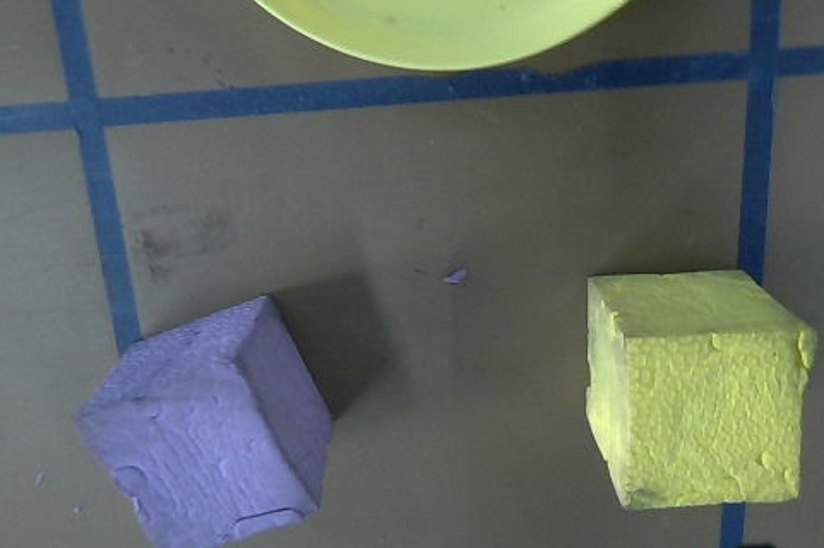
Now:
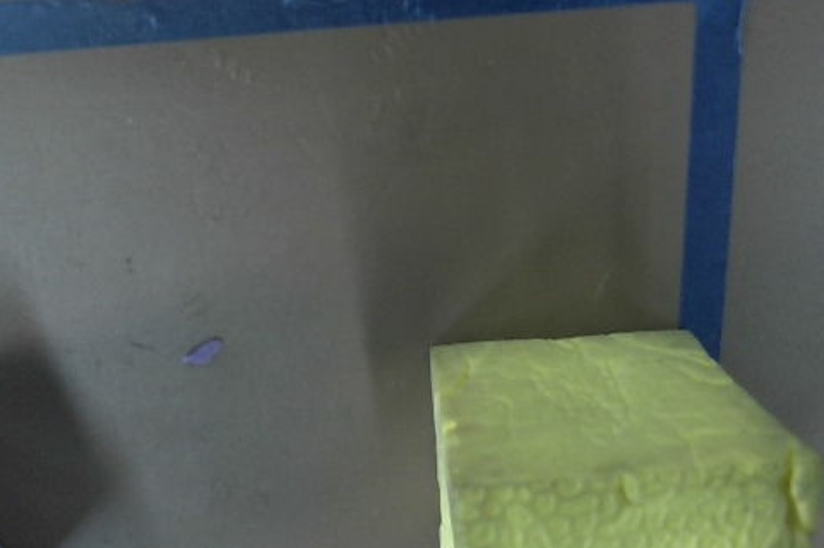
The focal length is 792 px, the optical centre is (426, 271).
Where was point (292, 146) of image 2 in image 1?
[518, 158]
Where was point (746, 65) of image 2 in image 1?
[776, 115]
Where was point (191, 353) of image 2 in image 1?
[448, 277]
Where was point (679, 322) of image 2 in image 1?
[737, 264]
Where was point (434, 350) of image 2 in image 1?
[591, 279]
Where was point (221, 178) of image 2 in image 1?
[477, 175]
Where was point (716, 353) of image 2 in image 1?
[760, 283]
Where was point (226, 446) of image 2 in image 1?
[462, 335]
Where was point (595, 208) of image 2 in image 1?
[687, 195]
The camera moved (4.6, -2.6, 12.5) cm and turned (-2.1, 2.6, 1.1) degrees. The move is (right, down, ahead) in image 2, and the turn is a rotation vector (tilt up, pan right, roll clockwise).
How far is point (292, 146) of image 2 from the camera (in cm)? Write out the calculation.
In image 1: (518, 158)
Lens distortion: small
Corrected for the turn = (518, 158) rotated by (2.1, -2.6, -1.1) degrees = (480, 127)
Shift in x = 480 − 292 = 188 px
Pixels from centre = 480 − 426 = 54 px
Depth = (focal length × move right − pixels from centre × move ahead) ÷ shift = (792 × 4.6 − 54 × 12.5) ÷ 188 = (3643.2 − 675) ÷ 188 = 2968.2 ÷ 188 = 15.8 cm
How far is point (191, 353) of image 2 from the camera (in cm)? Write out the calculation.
In image 1: (448, 277)
Lens distortion: small
Corrected for the turn = (448, 277) rotated by (2.1, -2.6, -1.1) degrees = (412, 248)
Shift in x = 412 − 191 = 221 px
Pixels from centre = 412 − 426 = -14 px
Depth = (focal length × move right − pixels from centre × move ahead) ÷ shift = (792 × 4.6 − (-14) × 12.5) ÷ 221 = (3643.2 − (-175)) ÷ 221 = 3818.2 ÷ 221 = 17.3 cm
